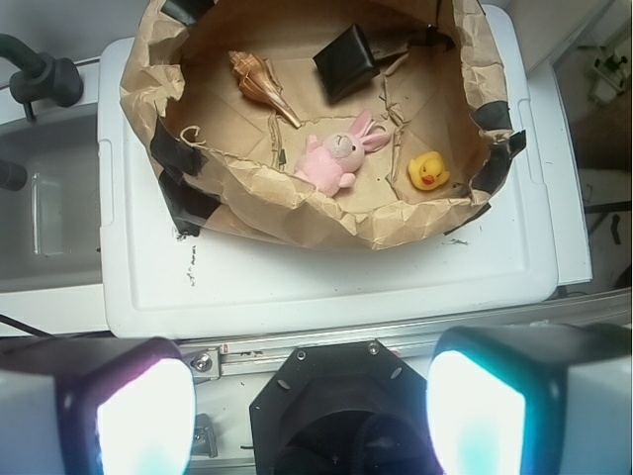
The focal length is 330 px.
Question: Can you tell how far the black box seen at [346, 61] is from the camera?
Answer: approx. 27.5 centimetres

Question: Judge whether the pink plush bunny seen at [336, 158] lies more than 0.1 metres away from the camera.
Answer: yes

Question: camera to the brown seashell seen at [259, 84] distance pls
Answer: approx. 28.7 centimetres

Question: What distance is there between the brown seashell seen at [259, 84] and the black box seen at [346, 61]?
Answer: approx. 7.9 centimetres

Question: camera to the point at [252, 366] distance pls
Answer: approx. 28.8 centimetres

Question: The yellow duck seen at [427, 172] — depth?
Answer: approx. 27.5 centimetres

